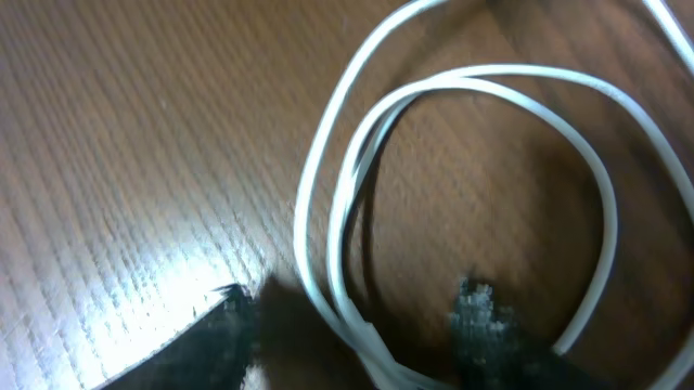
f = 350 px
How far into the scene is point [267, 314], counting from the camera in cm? 10.2cm
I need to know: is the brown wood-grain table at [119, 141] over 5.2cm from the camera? yep
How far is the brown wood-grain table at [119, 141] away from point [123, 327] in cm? 5.8cm
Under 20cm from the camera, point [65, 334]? yep
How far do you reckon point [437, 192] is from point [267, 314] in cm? 6.2cm
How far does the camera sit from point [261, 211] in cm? 10.7cm
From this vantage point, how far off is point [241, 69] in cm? 11.4cm
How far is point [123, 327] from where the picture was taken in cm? 10.4cm
